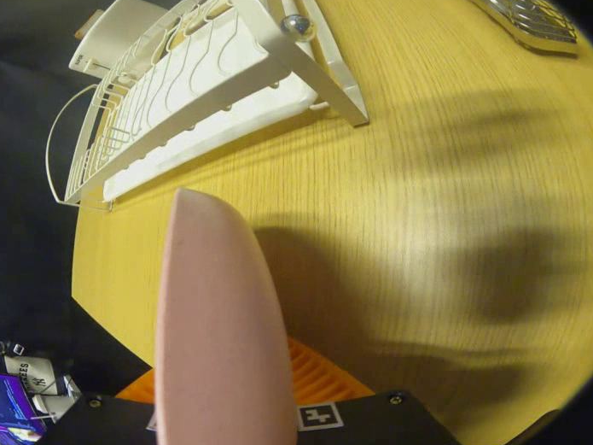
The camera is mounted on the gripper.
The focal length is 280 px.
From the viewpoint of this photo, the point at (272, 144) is 20.1 centimeters away.
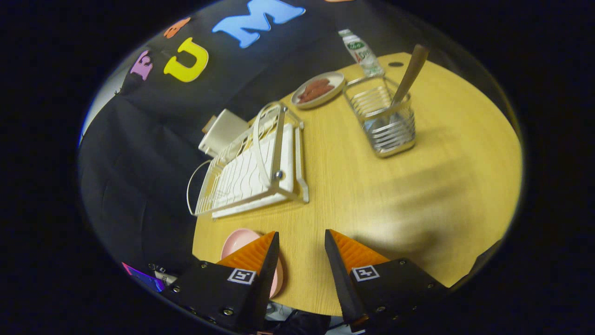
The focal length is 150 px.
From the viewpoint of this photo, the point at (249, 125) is 71.0 centimeters away.
